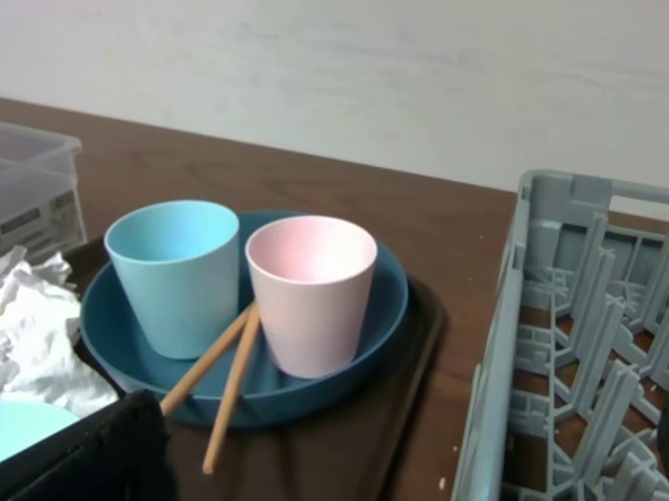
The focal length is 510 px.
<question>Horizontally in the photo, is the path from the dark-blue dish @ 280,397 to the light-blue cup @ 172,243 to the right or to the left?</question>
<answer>left</answer>
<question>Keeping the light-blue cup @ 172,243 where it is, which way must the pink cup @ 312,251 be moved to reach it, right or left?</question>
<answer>left</answer>
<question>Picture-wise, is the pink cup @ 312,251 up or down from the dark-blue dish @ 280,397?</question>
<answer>up</answer>
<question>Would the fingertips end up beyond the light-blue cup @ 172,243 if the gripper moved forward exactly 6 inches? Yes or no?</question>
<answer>No</answer>
